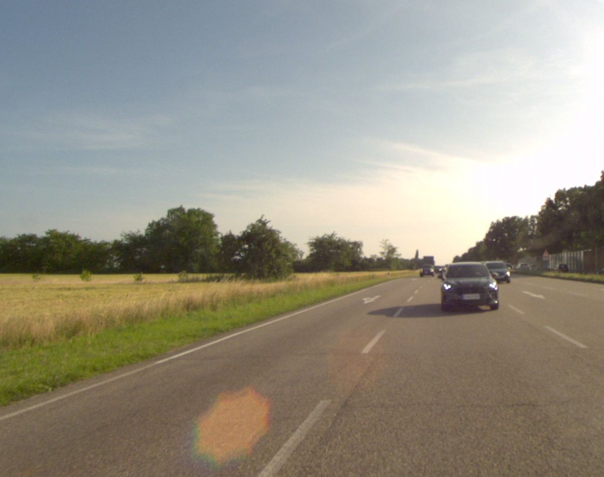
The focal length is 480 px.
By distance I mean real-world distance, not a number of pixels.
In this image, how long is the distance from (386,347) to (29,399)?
572 cm

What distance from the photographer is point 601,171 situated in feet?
194

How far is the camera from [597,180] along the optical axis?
58352 millimetres

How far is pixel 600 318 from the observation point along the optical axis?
11.0 m

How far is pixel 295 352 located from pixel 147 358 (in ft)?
8.72

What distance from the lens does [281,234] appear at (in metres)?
42.2

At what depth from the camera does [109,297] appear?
81.6 feet

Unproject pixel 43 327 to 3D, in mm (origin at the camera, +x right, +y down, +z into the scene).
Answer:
(-5746, 2122, 12767)

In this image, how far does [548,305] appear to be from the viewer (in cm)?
1447

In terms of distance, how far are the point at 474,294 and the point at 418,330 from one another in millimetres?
5695

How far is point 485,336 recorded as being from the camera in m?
9.57

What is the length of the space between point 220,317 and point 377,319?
4845 mm

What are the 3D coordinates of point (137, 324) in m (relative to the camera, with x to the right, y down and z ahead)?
(-4.37, 2.47, 14.88)

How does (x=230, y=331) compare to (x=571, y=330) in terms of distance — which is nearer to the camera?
(x=571, y=330)

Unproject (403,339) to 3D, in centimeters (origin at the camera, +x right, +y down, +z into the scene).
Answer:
(222, 217, 1000)

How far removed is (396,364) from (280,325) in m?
6.93

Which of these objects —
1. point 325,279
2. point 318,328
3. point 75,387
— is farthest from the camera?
point 325,279

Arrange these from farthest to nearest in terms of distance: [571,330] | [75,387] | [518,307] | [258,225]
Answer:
[258,225], [518,307], [571,330], [75,387]

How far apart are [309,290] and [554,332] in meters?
20.9

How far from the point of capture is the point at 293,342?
11.1 meters

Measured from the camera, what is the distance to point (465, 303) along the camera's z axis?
16.9 meters

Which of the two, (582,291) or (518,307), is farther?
(582,291)
